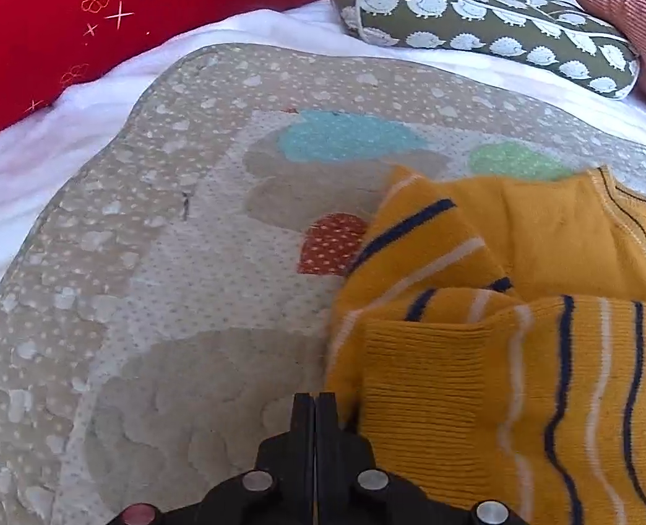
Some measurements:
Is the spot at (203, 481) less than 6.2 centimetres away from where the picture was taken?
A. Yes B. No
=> B. No
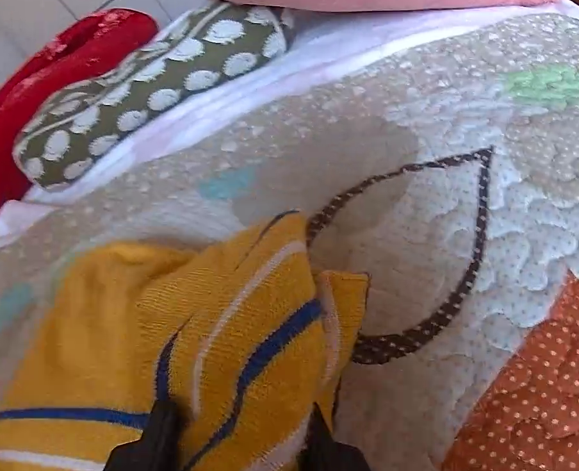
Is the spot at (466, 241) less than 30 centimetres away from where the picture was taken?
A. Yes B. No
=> A. Yes
